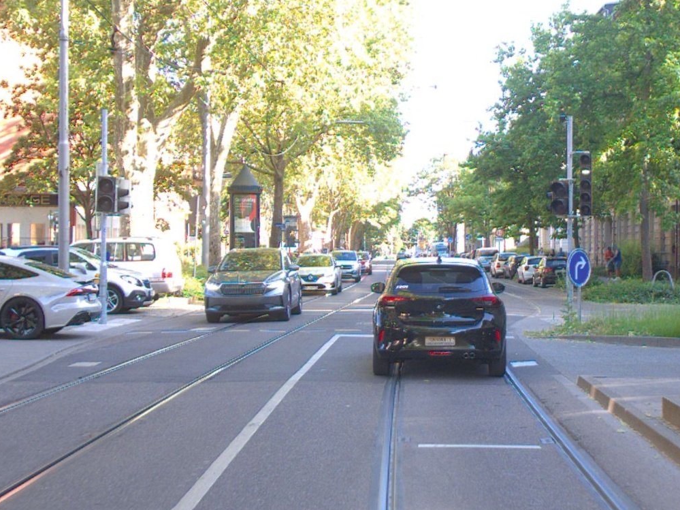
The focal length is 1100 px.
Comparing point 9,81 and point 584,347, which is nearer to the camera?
point 584,347

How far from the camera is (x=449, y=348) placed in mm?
12991

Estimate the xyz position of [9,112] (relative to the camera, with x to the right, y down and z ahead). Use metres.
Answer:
(-20.23, -8.40, 69.31)

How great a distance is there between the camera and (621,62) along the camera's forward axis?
1432 inches

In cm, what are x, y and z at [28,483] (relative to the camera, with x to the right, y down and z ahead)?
(-211, 148, 764)

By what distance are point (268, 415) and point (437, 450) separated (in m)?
2.25

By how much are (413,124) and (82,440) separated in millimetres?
65911

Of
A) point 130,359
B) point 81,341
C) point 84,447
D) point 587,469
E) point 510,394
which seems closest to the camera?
point 587,469

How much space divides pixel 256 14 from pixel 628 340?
674 inches

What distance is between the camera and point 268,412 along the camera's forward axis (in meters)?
10.5

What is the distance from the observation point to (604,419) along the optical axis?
9741 mm

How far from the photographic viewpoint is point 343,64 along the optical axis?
29.3 metres

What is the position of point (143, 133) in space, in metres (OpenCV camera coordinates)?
(-6.15, -3.65, 35.16)

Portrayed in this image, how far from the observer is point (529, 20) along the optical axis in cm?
4780

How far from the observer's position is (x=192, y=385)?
13.2 metres

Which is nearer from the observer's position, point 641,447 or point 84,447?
point 641,447

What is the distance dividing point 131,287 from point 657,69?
17.4m

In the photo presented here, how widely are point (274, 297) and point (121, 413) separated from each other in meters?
13.8

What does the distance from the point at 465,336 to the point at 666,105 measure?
22.6 metres

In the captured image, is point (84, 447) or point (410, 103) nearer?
point (84, 447)

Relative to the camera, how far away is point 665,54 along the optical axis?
3373cm

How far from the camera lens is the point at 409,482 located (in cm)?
754

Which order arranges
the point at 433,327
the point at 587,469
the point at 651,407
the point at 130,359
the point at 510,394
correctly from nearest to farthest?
1. the point at 587,469
2. the point at 651,407
3. the point at 510,394
4. the point at 433,327
5. the point at 130,359
